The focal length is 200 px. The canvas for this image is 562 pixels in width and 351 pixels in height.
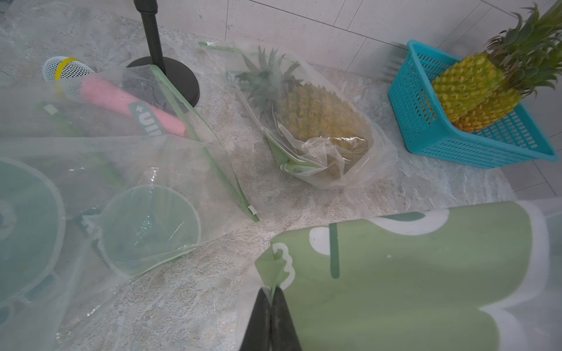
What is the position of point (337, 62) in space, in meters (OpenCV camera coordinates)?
(0.168, -0.297, 0.509)

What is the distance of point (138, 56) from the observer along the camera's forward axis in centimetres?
33.6

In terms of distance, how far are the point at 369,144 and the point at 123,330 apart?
0.345m

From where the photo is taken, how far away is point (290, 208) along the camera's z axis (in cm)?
30.8

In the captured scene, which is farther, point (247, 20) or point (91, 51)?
point (247, 20)

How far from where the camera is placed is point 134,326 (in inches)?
7.95

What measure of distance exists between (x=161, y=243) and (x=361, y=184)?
0.320 metres

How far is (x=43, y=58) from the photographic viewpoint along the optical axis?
28.7 centimetres

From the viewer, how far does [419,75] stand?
1.301 ft

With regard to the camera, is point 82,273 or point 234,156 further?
point 234,156

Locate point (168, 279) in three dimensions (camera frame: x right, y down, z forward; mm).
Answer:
(-120, 103, 227)

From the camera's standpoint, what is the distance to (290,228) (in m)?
0.295

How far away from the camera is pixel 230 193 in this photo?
285 mm

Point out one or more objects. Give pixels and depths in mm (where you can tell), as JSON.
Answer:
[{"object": "teal basket", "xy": [407, 99], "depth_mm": 445}, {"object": "clear bag", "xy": [320, 121]}, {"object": "pink microphone", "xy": [121, 103], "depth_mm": 263}, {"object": "green-printed zip-top bag", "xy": [395, 273]}]

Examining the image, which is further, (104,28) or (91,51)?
(104,28)

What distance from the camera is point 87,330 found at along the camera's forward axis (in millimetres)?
190

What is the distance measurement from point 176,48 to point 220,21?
112 mm

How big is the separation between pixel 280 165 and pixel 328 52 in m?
0.356
